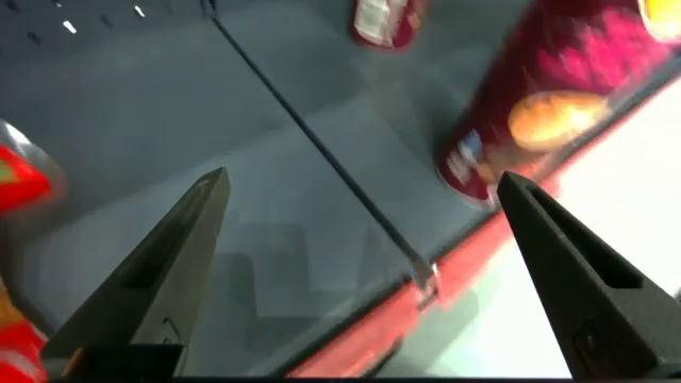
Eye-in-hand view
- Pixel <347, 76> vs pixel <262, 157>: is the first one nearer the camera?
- no
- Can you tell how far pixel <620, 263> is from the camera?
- Depth: 8.5 cm.
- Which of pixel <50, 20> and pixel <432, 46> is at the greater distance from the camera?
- Pixel <432, 46>, by depth.
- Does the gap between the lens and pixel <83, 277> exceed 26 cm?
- no
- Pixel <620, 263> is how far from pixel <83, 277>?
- The distance is about 23.0 cm.
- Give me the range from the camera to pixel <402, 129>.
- It's 27.7 cm away.
